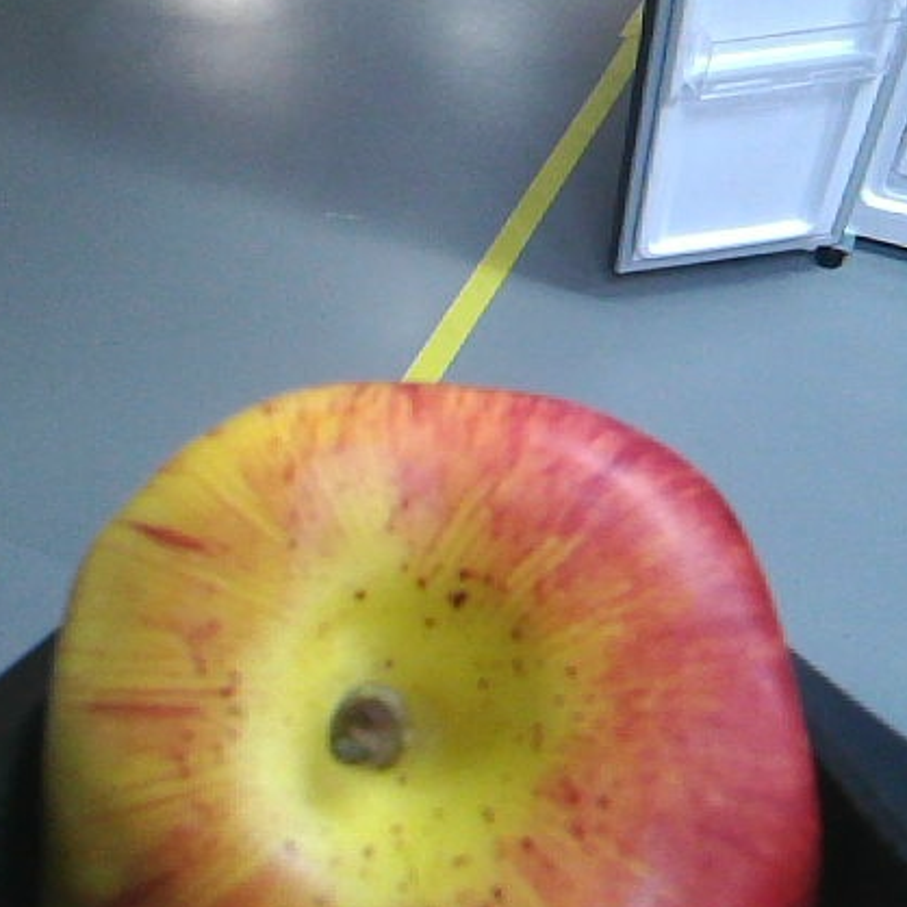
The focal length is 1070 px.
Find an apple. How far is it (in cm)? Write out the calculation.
Pixel: (428, 688)
Opposite edges: (55, 676), (793, 676)
Apparent size = 793 - 55 = 738 px
Real size ≈ 6.2 cm
Distance = focal length · real size / apparent size = 1070 · 6.2 / 738 = 9.0 cm
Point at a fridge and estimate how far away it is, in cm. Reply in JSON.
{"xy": [905, 87], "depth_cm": 163.9}
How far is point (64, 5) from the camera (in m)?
2.559
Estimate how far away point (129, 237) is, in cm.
195.7
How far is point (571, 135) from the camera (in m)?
2.127
